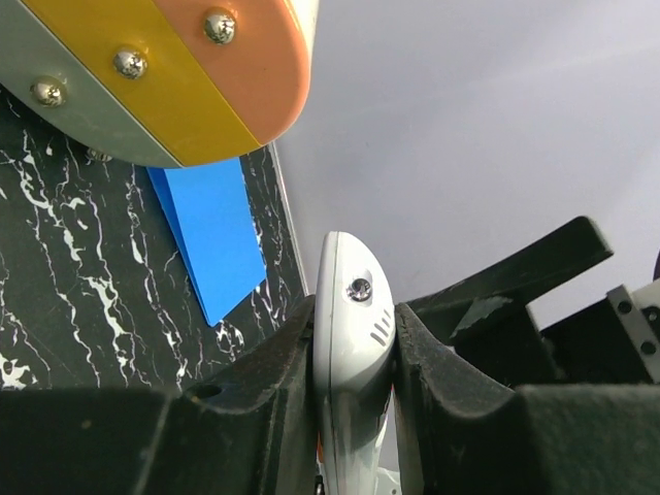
1. Depth of the surface at (x=59, y=376) from the viewer (inches)?
15.0 inches.
2. Give me the range from the camera to the surface at (x=34, y=114). (in inches)
15.7 inches.
3. the depth at the surface at (x=221, y=83) (inches)?
13.2 inches.
4. What is the depth value of the surface at (x=501, y=244) (inches)?
28.9 inches.
5. Distance of the surface at (x=305, y=422) from camera < 3 inches?
No.
6. Is distance camera to the surface at (x=622, y=312) smaller than 4 inches?
No.
